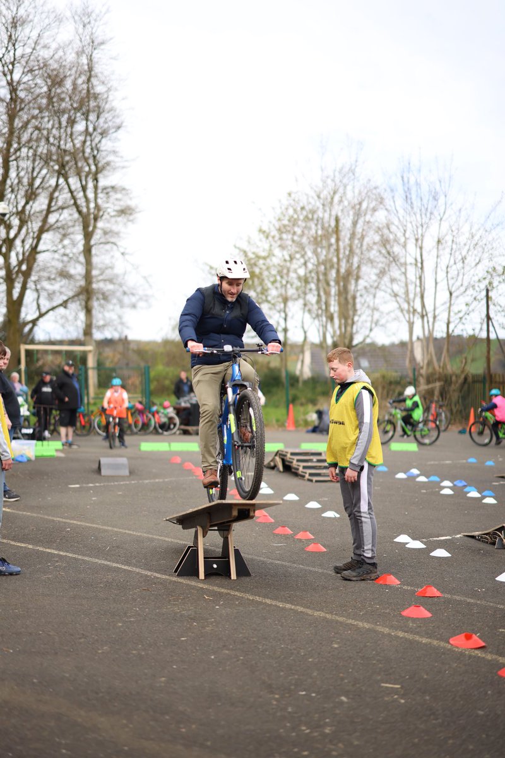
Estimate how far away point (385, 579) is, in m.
6.207
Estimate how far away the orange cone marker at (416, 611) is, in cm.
522.3
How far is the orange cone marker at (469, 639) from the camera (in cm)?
459.4
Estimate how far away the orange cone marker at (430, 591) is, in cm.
575.8
